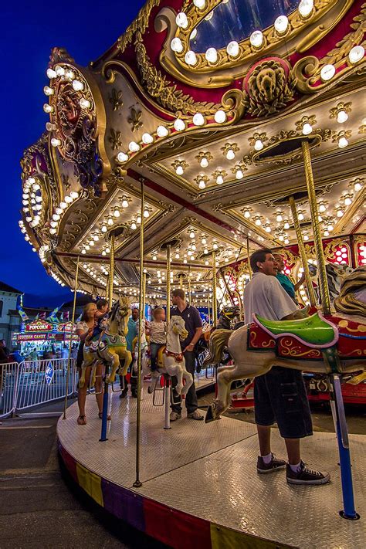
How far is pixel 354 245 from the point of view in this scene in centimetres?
764

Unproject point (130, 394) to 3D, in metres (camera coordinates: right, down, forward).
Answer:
(-1.04, 2.35, 6.02)

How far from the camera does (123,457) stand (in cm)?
274

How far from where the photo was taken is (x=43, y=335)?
754 inches

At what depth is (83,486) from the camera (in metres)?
2.60

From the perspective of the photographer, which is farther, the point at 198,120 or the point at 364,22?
the point at 198,120

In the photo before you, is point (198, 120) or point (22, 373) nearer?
point (198, 120)

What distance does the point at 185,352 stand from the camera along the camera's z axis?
14.3 feet

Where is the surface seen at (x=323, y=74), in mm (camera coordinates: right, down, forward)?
(1140, -1627, 2494)

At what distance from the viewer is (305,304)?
317 inches

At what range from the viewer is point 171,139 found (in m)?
3.29

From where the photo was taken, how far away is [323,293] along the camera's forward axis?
2395mm

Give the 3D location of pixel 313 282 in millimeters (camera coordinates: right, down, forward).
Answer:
(3323, 216, 7781)

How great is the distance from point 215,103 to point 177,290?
231 centimetres

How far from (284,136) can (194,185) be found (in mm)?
1671

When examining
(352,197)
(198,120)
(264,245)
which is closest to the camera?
(198,120)

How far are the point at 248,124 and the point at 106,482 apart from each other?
3.36 metres

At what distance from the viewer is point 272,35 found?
2.62m

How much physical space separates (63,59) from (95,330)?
3303 millimetres

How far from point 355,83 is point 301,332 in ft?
8.93

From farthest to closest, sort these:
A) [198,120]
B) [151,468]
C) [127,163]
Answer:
[127,163] > [198,120] > [151,468]

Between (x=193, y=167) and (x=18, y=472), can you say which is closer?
(x=18, y=472)

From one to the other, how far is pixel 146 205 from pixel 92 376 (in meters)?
3.16
